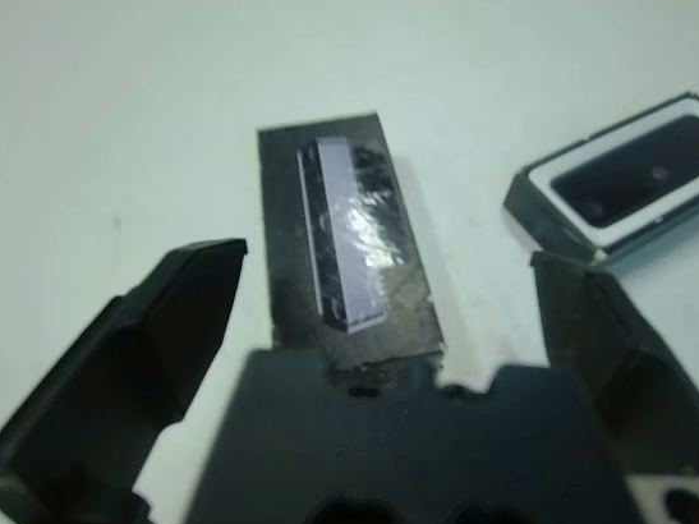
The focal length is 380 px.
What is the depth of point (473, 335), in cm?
14.7
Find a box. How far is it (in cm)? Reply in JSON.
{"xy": [352, 299], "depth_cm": 12.6}
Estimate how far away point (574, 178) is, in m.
0.154
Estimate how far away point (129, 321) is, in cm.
7.0
